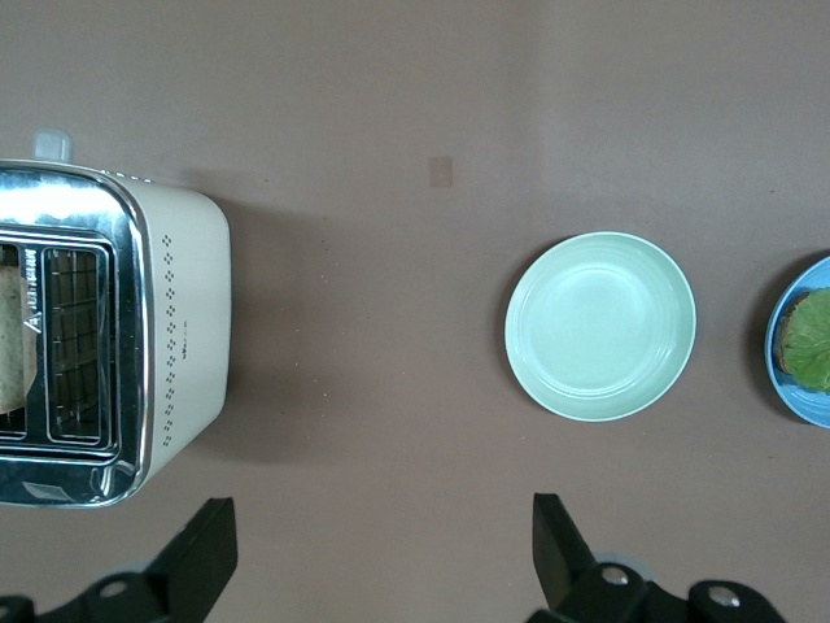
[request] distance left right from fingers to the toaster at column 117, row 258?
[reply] 7.7 inches left
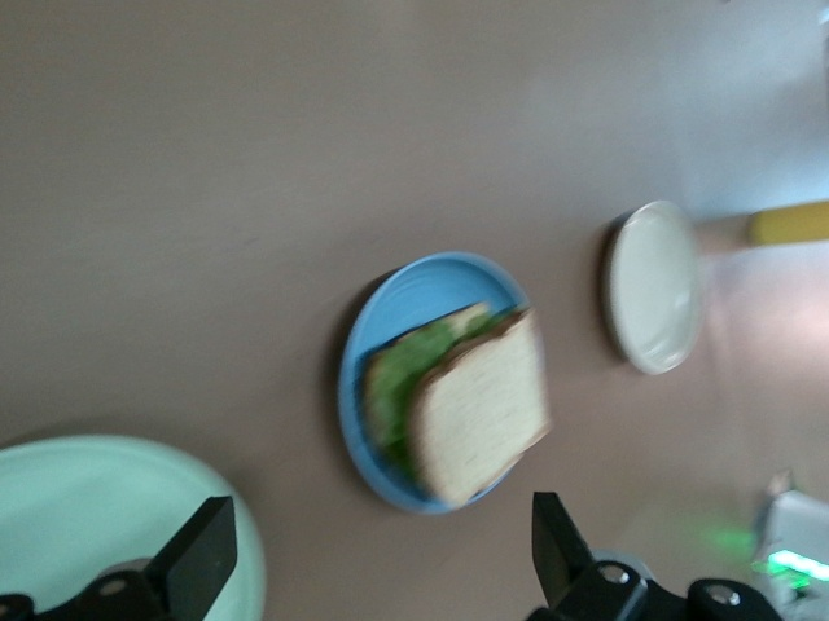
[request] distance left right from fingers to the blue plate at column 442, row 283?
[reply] 1.1 inches right
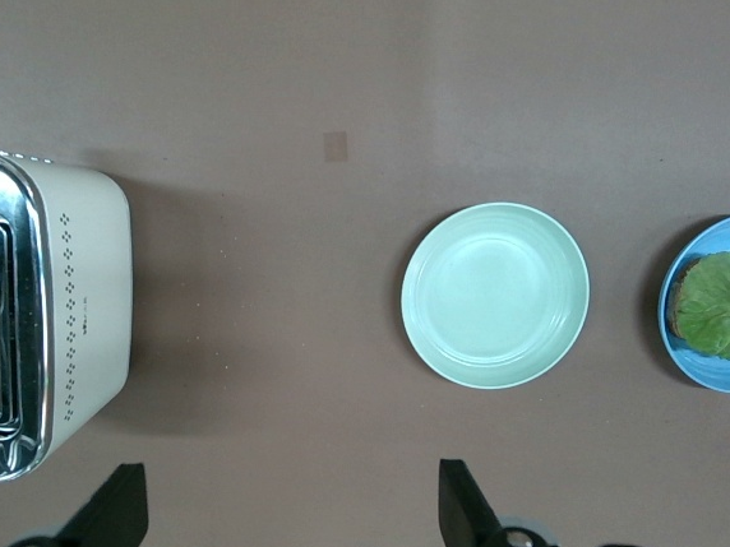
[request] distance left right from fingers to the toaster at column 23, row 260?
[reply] 8.0 inches left
